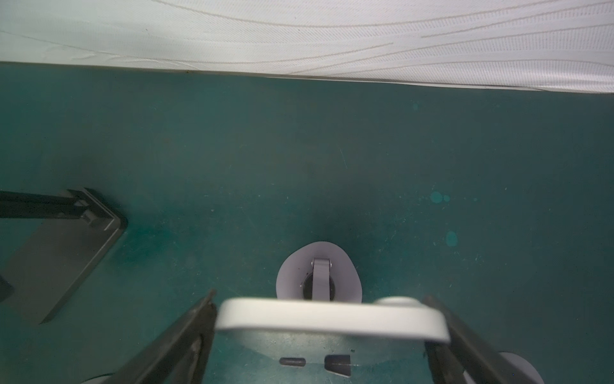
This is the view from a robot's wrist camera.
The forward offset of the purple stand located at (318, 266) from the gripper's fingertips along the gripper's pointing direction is 9.3 centimetres.
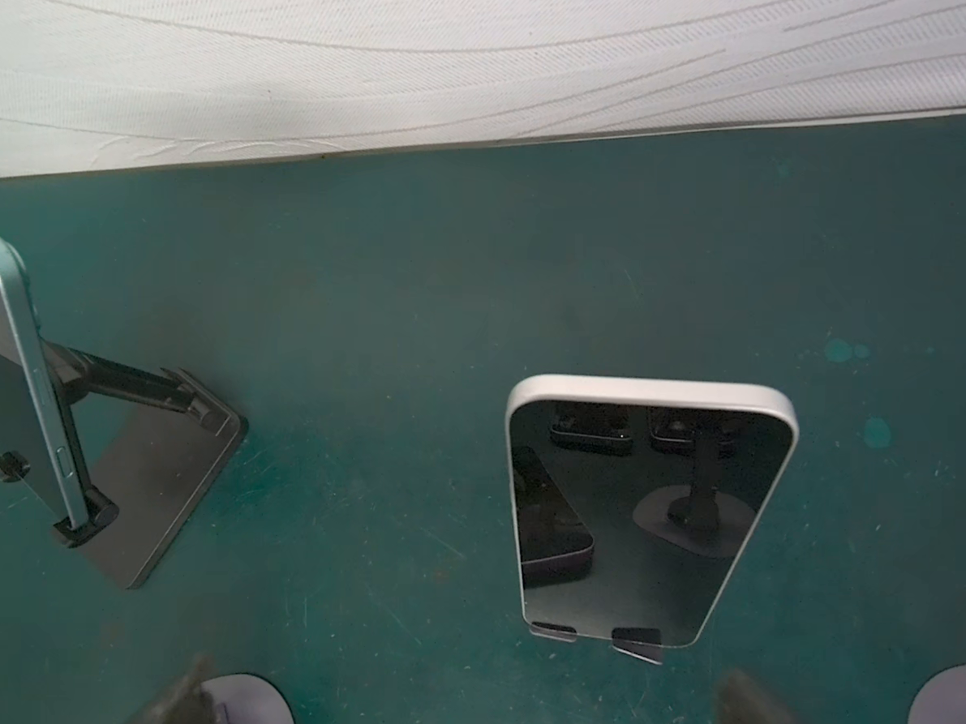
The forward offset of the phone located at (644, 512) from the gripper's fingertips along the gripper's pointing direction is 6.8 centimetres.
